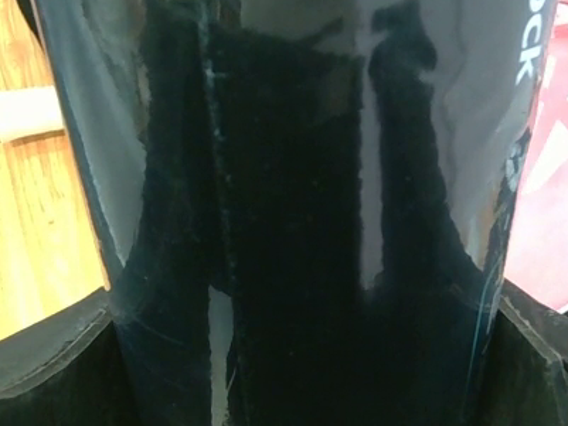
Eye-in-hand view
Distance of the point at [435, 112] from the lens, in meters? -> 0.064 m
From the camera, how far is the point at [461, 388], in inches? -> 3.7 in
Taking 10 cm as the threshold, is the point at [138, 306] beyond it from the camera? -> No
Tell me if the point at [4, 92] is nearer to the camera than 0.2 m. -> No
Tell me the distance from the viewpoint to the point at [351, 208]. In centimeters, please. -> 6.8 cm
